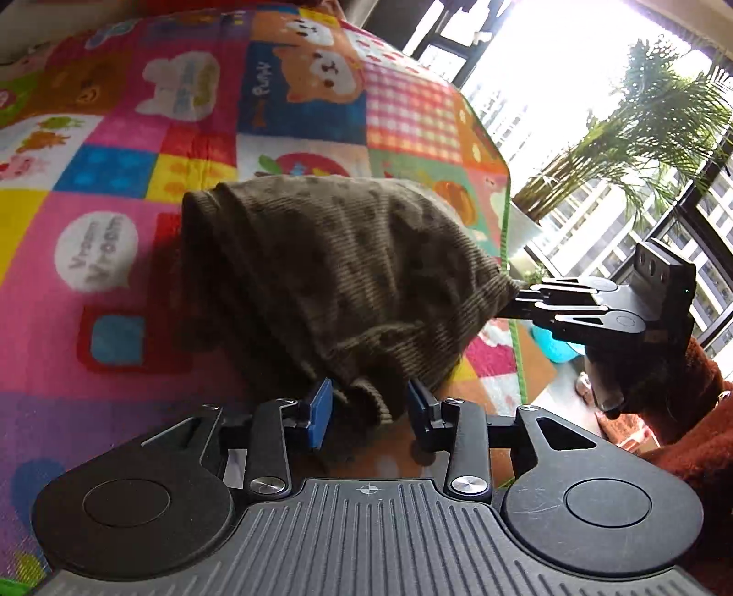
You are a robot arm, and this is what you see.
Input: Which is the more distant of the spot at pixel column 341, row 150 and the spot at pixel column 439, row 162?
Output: Between the spot at pixel column 341, row 150 and the spot at pixel column 439, row 162, the one lying at greater depth is the spot at pixel column 439, row 162.
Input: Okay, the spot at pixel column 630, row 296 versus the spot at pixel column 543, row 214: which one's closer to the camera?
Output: Of the spot at pixel column 630, row 296 and the spot at pixel column 543, row 214, the shallower in depth is the spot at pixel column 630, row 296.
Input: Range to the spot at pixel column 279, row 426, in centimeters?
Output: From the viewpoint of this photo, the spot at pixel column 279, row 426 is 8.6 centimeters away.
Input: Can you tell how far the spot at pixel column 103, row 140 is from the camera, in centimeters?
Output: The spot at pixel column 103, row 140 has a depth from the camera of 26.5 centimeters.
